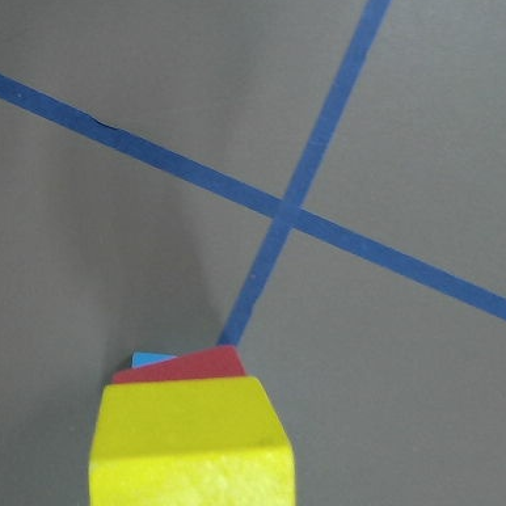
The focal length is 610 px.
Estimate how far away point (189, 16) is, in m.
0.282
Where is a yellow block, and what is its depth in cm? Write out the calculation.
Location: (195, 441)
Edge pixels: (95, 441), (289, 441)
Apparent size = 289 - 95 = 194 px
True size ≈ 4.9 cm
Depth = focal length · true size / apparent size = 610 · 4.9 / 194 = 15.4 cm
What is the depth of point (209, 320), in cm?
29.3
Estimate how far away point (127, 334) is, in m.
0.291
